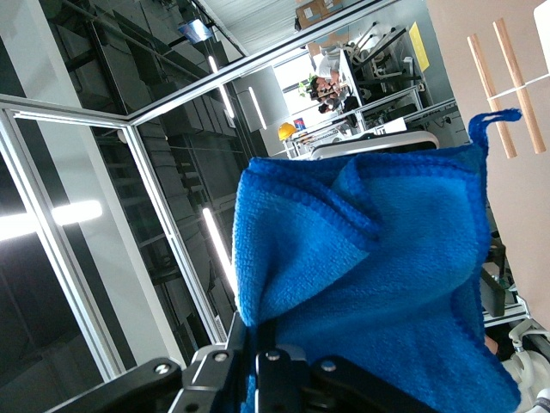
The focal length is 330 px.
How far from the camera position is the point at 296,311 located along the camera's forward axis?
0.15 m

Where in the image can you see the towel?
(378, 268)

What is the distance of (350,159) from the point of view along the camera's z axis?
0.502 ft

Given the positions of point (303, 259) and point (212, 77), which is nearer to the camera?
point (303, 259)

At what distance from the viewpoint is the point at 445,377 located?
14.7 centimetres

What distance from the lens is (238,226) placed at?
139 mm

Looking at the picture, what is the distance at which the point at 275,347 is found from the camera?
130 millimetres

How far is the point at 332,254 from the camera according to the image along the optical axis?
138 millimetres

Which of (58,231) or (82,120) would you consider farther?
(82,120)

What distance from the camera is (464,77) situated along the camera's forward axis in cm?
101.0

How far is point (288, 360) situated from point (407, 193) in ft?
0.29

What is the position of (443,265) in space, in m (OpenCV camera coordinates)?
(0.076, 0.026, 0.151)

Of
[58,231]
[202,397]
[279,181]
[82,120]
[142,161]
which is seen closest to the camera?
[202,397]

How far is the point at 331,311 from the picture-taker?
15.2 cm

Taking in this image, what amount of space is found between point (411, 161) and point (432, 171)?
0.01 m

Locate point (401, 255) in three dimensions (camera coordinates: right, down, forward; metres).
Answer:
(0.058, 0.022, 0.154)

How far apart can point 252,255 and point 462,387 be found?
4.33 inches
